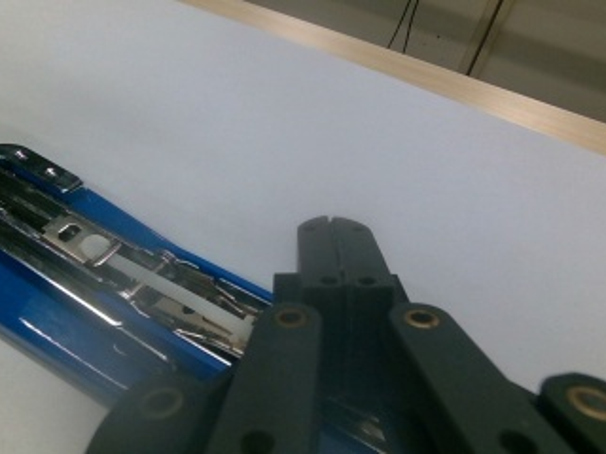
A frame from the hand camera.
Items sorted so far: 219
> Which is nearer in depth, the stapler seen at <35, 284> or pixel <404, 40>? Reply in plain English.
Of pixel <404, 40> and the stapler seen at <35, 284>, the one nearer the lens is the stapler seen at <35, 284>.
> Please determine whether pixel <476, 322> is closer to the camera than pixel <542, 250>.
yes
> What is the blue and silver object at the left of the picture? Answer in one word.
Stapler
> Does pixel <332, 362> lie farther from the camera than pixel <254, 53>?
no
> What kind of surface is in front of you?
It is a plain white tabletop with a light wood-coloured edge.
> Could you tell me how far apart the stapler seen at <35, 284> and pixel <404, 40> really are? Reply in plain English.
From the stapler seen at <35, 284> to pixel <404, 40> it is 1.356m.
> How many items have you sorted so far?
219 items
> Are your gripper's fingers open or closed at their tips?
Closed, or very nearly so
